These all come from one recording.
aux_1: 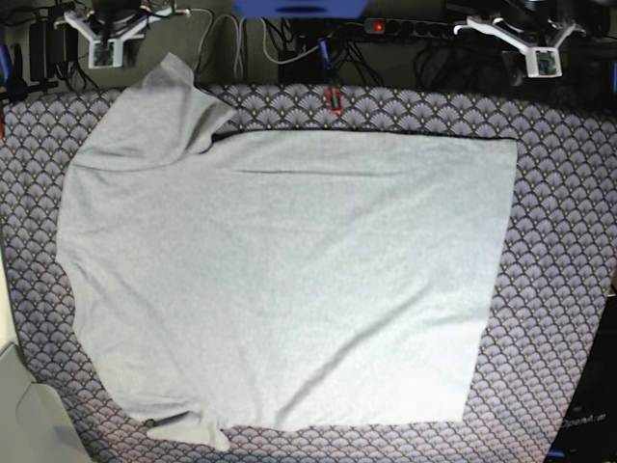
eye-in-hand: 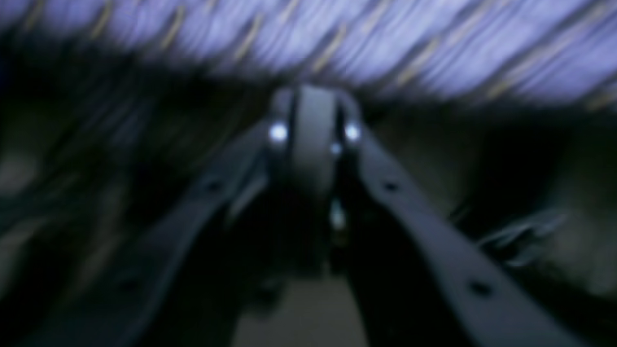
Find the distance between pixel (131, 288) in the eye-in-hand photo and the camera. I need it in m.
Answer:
about 0.063 meters
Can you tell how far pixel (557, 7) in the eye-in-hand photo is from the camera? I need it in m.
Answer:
about 0.165 meters
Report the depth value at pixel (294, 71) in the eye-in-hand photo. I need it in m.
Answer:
about 0.189 meters
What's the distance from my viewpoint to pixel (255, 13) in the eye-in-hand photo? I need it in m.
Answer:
about 0.191 meters
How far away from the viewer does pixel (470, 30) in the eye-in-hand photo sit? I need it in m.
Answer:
about 0.172 meters
